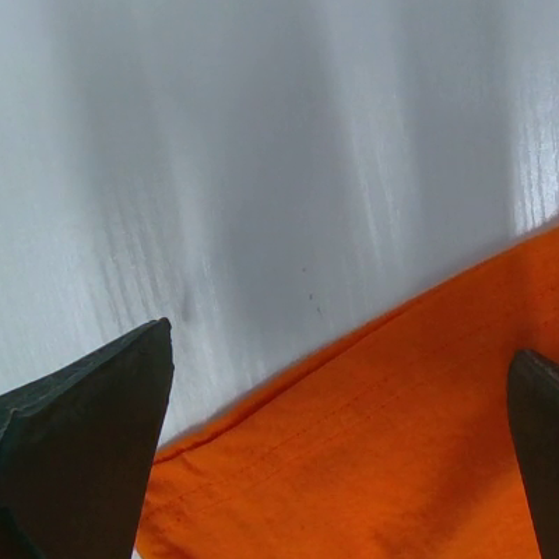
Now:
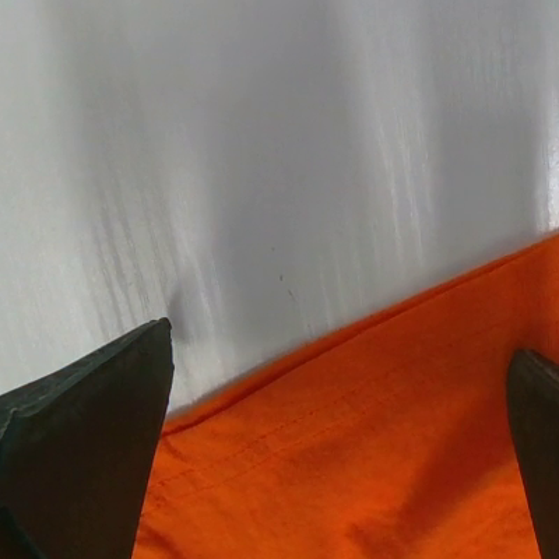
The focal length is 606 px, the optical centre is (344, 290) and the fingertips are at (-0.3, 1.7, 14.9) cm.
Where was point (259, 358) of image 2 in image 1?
[268, 370]
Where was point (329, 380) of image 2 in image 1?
[332, 388]
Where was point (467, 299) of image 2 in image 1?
[459, 300]
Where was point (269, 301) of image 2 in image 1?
[274, 307]
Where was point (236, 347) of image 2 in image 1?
[246, 358]
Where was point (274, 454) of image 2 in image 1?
[287, 464]
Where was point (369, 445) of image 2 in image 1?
[378, 448]
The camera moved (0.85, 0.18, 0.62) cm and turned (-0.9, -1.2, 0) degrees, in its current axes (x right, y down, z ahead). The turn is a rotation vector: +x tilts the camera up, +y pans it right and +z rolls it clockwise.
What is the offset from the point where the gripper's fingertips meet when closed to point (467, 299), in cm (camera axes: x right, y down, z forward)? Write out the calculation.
Same point in image 1: (459, 300)
Lens distortion: small
With the camera's turn undone = (459, 300) rotated by (0.9, 1.2, 0) degrees = (472, 291)
Parallax in y = 291 - 299 = -8 px, too small to triangulate
Estimated depth ≈ 14.6 cm
Right of the camera = (x - centre x) × depth / focal length = (467 - 344) × 14.6 / 606 = 3.0 cm
Down from the camera = (y - centre y) × depth / focal length = (299 - 290) × 14.6 / 606 = 0.2 cm
Offset = (right, down, depth) - fingertips = (3.0, 0.2, 14.6) - (-0.3, 1.7, 14.9) = (3.3, -1.5, -0.3) cm
Between the fingers? maybe
